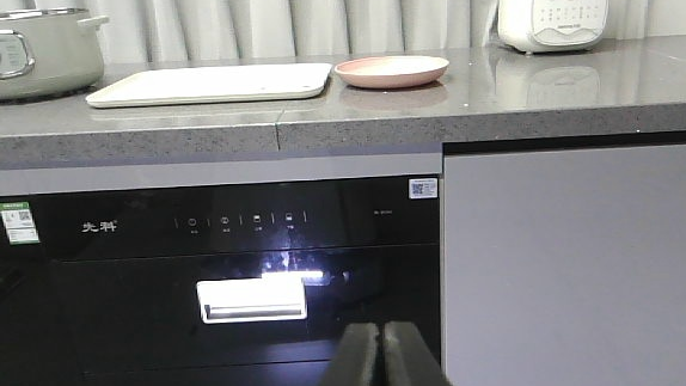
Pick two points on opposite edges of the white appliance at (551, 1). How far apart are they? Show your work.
Real span ≈ 21.2 cm
Edge pixels: (500, 1), (607, 1)
Span in pixels = 607 - 500 = 107 px
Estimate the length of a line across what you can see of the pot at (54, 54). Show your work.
Real span ≈ 13.8 cm
Edge pixels: (54, 10), (54, 93)
Span in pixels = 93 - 10 = 83 px
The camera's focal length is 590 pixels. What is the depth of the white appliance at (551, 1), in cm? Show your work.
Distance = focal length × real span / span in pixels = 590 × 21.2 / 107 = 116.9 cm
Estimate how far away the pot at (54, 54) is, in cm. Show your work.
Distance = focal length × real span / span in pixels = 590 × 13.8 / 83 = 98.1 cm
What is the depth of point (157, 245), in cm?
90.0
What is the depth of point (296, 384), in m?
1.009
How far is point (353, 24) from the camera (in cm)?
139.4
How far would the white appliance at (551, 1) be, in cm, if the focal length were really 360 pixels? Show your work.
Distance = focal length × real span / span in pixels = 360 × 21.2 / 107 = 71.3 cm
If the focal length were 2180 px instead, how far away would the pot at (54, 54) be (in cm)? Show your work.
Distance = focal length × real span / span in pixels = 2180 × 13.8 / 83 = 362.5 cm
